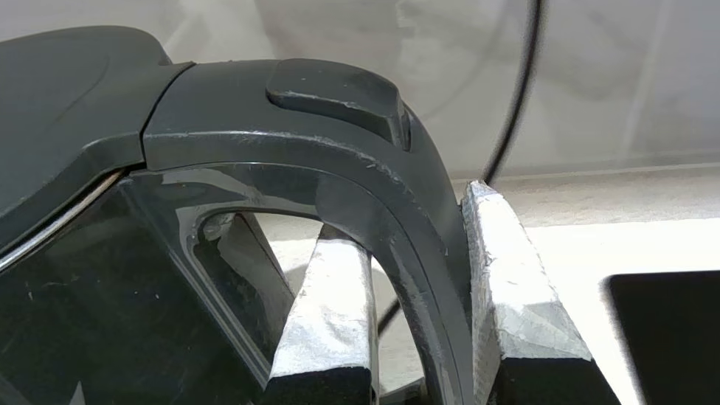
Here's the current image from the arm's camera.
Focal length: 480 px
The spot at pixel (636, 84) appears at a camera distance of 12.6 inches.
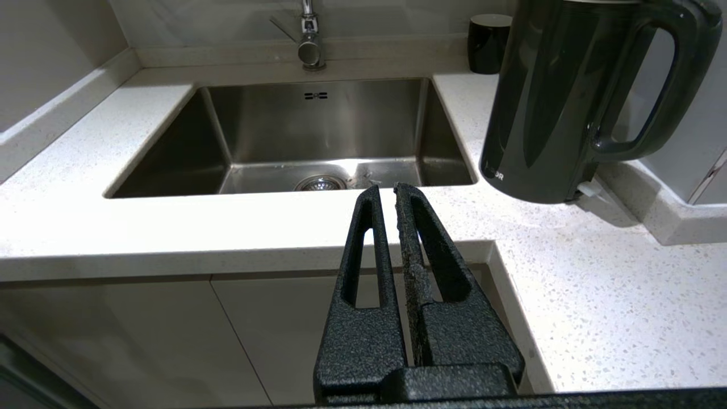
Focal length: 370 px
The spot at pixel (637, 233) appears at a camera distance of 16.2 inches.
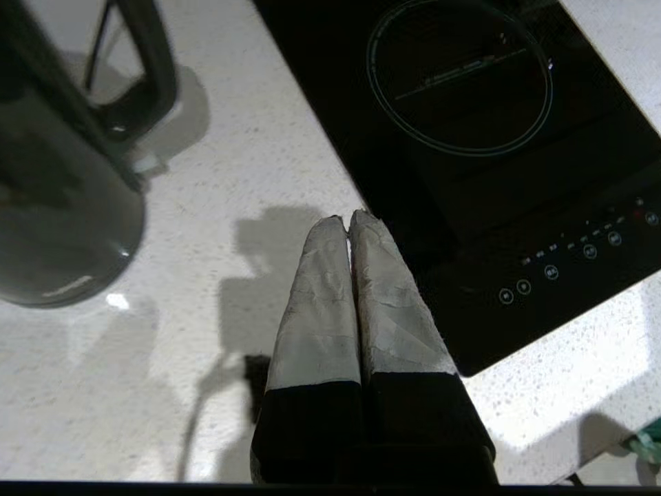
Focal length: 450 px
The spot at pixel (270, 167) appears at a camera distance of 15.9 inches.
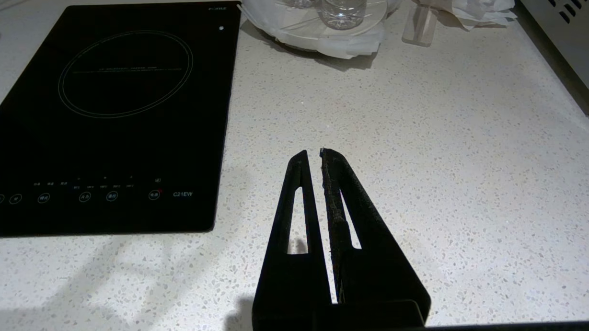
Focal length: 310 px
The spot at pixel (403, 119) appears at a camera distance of 15.9 inches.
